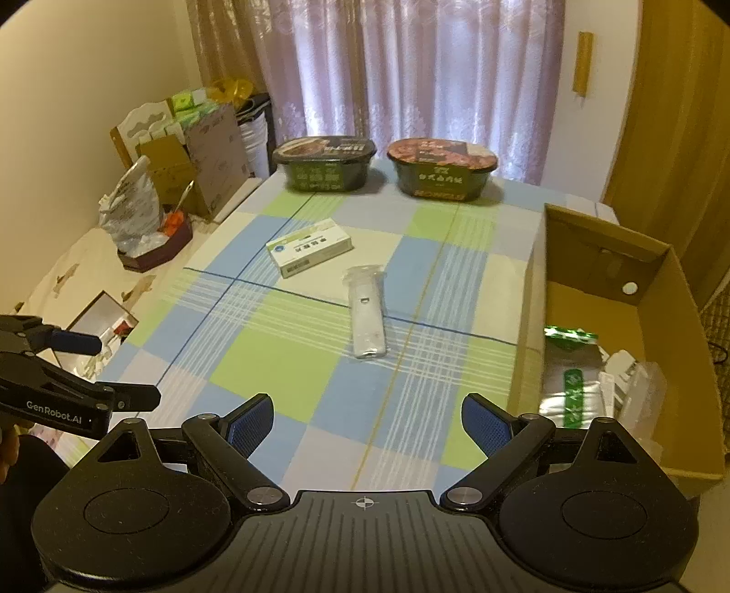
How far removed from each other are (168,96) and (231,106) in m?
0.698

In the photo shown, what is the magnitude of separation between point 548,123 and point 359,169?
1135 millimetres

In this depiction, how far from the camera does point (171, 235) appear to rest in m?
1.020

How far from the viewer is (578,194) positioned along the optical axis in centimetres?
80.0

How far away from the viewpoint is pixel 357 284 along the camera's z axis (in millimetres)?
473

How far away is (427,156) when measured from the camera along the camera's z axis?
576mm

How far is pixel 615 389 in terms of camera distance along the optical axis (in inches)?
12.80

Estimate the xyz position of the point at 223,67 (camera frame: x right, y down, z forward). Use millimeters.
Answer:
(-789, -1400, 1423)

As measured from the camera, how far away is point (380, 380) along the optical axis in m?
0.394

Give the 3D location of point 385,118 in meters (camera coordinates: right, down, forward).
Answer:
(0.103, -0.958, 1.453)

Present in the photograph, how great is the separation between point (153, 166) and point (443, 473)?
4.523ft

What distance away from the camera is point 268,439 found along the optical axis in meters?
0.350

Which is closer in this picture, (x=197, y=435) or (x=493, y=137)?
(x=197, y=435)

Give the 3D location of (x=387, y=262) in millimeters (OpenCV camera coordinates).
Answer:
(36, -83, 526)

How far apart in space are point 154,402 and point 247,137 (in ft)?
5.131

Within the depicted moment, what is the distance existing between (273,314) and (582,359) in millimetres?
392

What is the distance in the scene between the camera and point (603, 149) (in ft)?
1.979

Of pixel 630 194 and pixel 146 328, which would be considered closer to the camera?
pixel 146 328

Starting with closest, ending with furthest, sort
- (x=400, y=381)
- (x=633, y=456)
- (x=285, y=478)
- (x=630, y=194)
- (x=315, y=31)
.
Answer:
1. (x=633, y=456)
2. (x=285, y=478)
3. (x=400, y=381)
4. (x=630, y=194)
5. (x=315, y=31)

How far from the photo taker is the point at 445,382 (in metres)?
0.386

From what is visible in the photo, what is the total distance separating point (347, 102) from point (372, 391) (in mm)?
1490

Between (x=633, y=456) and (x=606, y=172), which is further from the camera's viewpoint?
(x=606, y=172)

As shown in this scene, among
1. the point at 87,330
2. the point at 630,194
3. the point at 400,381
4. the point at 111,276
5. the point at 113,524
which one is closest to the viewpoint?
the point at 113,524
